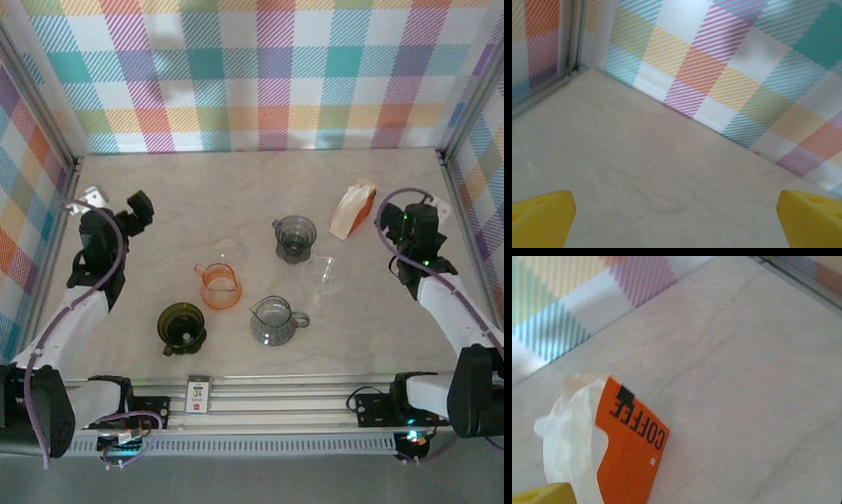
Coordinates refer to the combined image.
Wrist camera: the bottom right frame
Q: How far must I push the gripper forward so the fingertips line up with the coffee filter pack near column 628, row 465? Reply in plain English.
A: The axial distance from the jaws to the coffee filter pack near column 628, row 465 is 12 cm.
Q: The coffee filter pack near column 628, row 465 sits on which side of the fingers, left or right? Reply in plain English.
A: From the hand's current position, the coffee filter pack near column 628, row 465 is to the left.
